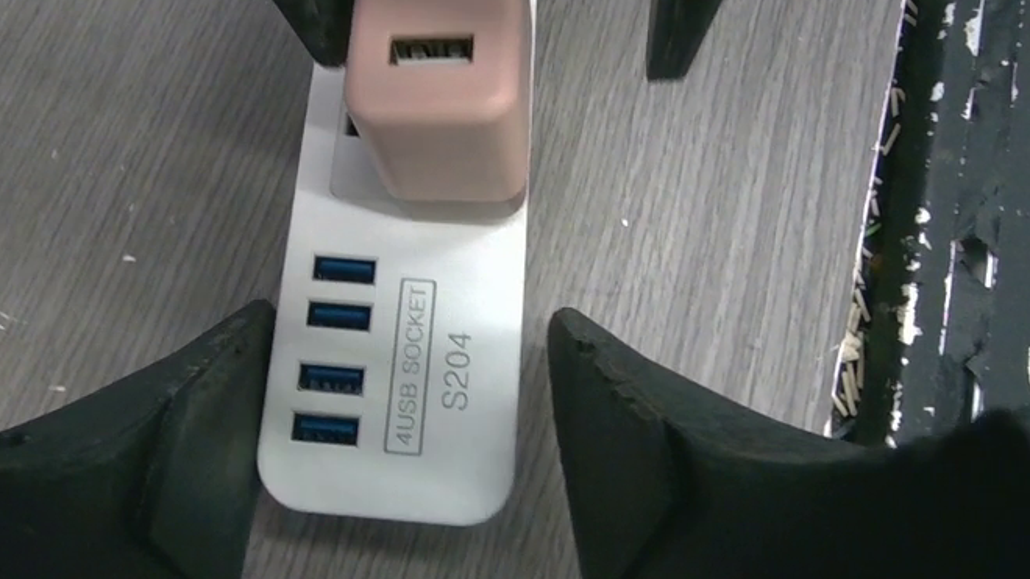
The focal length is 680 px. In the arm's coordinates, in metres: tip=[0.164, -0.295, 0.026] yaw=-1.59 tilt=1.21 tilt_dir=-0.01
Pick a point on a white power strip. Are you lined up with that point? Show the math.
White power strip: pixel (389, 406)
Where the gripper would land, going straight down: (412, 320)
Offset right in the picture ~ -0.004 m
Offset up in the picture ~ -0.020 m
Picture right, in the arm's axes = (cos(yaw), sin(yaw)) = (cos(-1.59), sin(-1.59)) = (-0.019, -1.000)
Picture up, in the arm's axes = (-sin(yaw), cos(yaw)) = (1.000, -0.019)
Move = offset right * picture right + offset up * picture up = -0.004 * (-0.019, -1.000) + (-0.020) * (1.000, -0.019) = (-0.020, 0.004) m
Target = tip + move = (0.164, -0.295) + (-0.020, 0.004) = (0.144, -0.291) m
Length of the move = sqrt((-0.020)**2 + 0.004**2) = 0.02040 m
Lined up (within 0.02 m)? 0.02040 >= 0.02, so no
